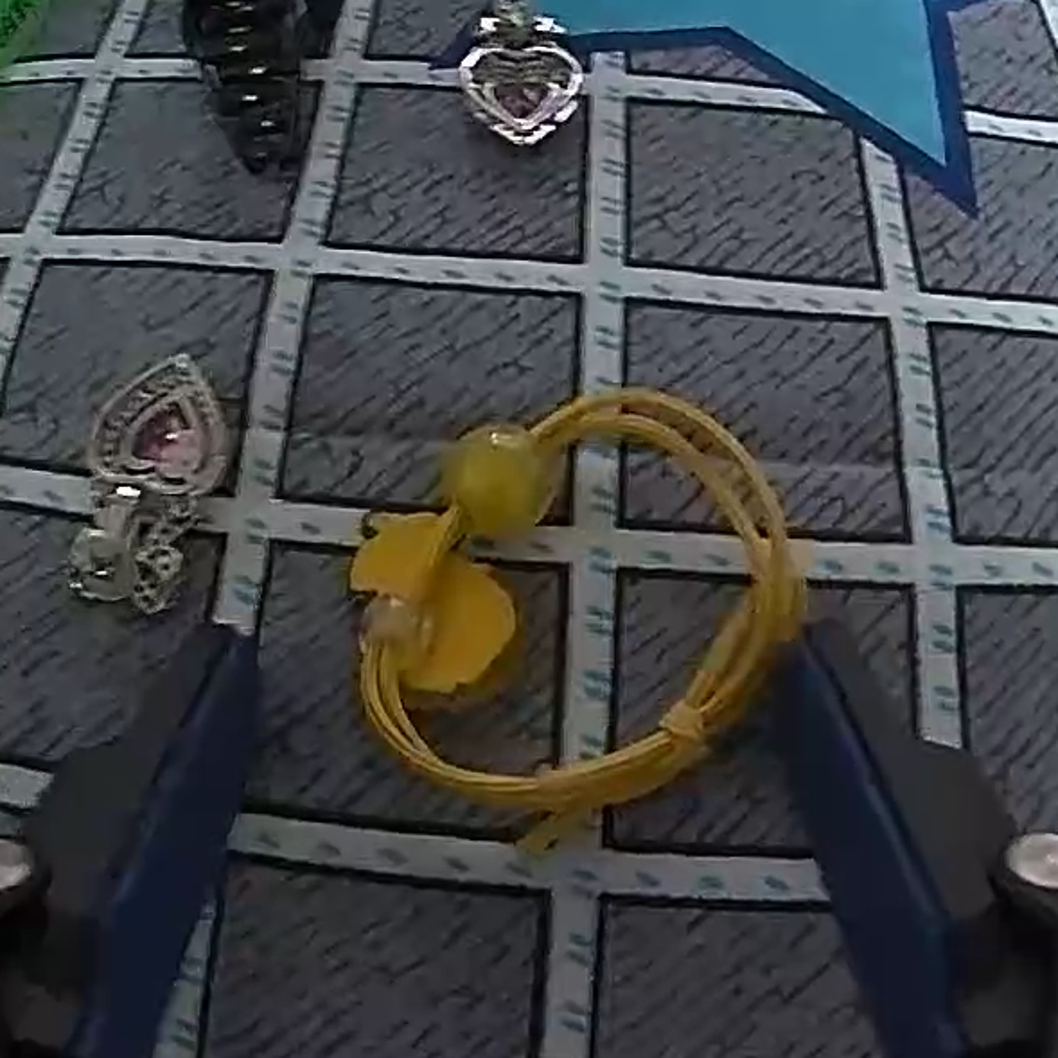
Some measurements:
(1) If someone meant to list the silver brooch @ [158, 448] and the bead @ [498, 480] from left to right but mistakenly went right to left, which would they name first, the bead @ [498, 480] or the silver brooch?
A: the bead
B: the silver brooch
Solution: A
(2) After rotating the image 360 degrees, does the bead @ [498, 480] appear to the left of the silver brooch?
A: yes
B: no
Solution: B
